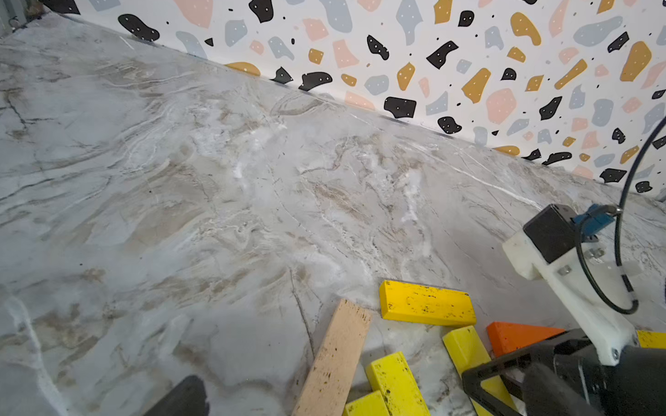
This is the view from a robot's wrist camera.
the point at (108,0) observed depth (centimetres) = 42.8
range to the point at (291,284) (centimetres) = 26.4
the point at (387,228)–the point at (412,134) distance (centimetres) = 20.3
Distance (the point at (291,284), the point at (417,251)) (centimetres) = 14.2
line length the point at (108,0) to the point at (648,381) (centimetres) = 63.0
